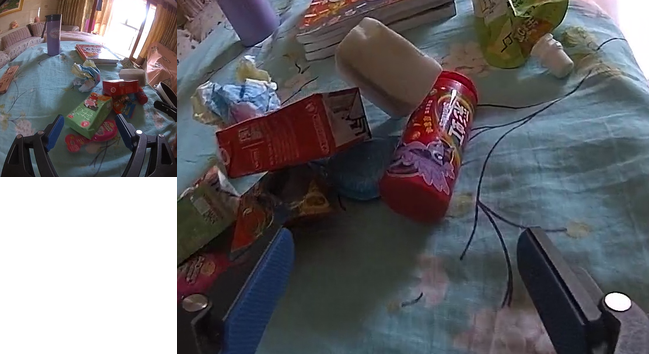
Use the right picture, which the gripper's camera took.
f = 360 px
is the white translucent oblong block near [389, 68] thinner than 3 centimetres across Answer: No.
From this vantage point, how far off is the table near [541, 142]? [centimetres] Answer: 17.9 centimetres.
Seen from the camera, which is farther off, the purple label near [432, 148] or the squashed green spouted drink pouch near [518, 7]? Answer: The squashed green spouted drink pouch.
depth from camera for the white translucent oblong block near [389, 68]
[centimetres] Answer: 16.9 centimetres.
